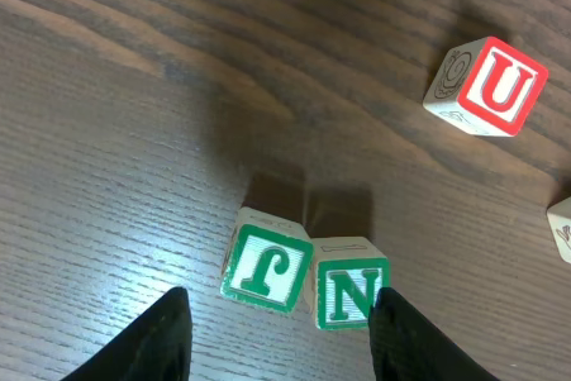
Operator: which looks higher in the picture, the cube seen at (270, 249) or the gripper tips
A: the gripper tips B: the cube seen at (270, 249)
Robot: B: the cube seen at (270, 249)
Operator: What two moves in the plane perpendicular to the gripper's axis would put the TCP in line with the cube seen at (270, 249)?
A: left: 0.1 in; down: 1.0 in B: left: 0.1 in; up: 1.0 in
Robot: A: left: 0.1 in; down: 1.0 in
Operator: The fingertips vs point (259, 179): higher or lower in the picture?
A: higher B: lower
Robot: B: lower
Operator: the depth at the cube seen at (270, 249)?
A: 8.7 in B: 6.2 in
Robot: B: 6.2 in
